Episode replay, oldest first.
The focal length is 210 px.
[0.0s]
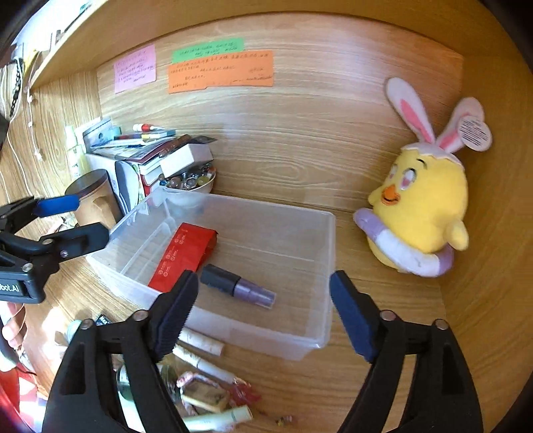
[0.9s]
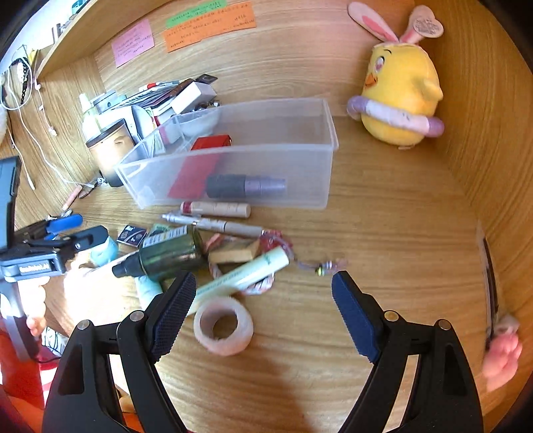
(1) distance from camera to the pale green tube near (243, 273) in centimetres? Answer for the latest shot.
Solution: 14.8 centimetres
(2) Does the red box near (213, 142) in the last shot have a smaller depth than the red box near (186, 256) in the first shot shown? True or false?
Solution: false
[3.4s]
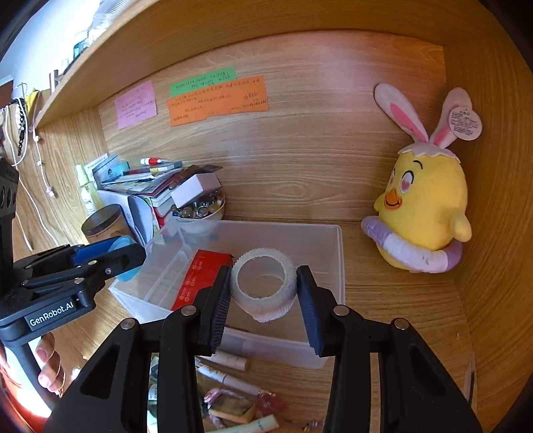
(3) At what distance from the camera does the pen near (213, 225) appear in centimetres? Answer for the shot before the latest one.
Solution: 20.2 centimetres
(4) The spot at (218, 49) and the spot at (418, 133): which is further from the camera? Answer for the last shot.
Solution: the spot at (218, 49)
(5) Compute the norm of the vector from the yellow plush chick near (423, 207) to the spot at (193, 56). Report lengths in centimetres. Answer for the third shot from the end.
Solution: 41.7 centimetres
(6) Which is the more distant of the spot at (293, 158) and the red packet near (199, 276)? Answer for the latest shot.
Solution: the spot at (293, 158)
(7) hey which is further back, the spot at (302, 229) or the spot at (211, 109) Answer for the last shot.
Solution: the spot at (211, 109)
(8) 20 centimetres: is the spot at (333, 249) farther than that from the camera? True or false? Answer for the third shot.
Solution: true
